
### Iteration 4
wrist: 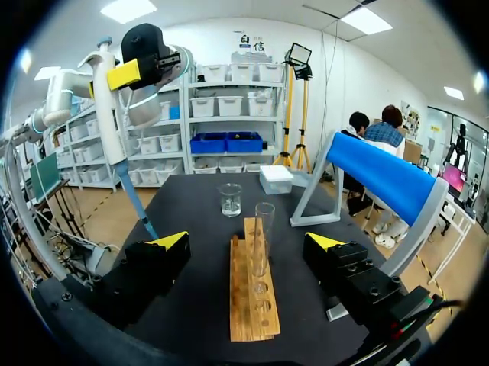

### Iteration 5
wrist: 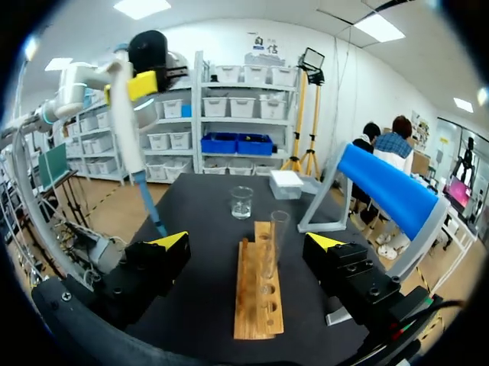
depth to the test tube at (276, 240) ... 186 mm
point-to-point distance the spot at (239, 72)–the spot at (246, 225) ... 1813 mm
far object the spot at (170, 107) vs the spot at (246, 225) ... The spot at (170, 107)
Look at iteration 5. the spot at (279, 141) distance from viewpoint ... 2401 mm
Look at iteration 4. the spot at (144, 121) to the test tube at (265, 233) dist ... 399 mm
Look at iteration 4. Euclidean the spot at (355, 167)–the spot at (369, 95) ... 3279 mm
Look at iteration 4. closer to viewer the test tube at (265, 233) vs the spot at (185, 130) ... The test tube at (265, 233)
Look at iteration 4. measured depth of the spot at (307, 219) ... 435 mm
